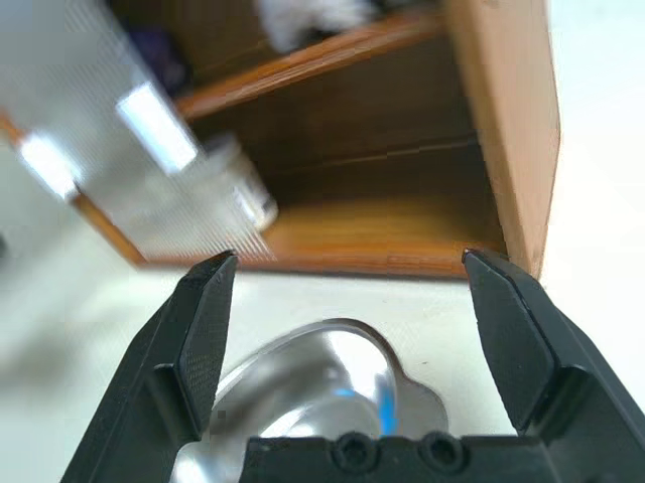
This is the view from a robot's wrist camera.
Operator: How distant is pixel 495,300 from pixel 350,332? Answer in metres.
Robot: Approximately 0.135 m.
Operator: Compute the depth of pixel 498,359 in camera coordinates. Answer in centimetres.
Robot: Approximately 8.8 cm.
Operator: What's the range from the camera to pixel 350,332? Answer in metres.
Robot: Approximately 0.218 m.
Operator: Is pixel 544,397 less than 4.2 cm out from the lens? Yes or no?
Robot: No.
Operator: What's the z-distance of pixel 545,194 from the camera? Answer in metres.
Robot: Approximately 0.243 m.
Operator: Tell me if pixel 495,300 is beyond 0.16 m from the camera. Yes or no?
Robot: No.
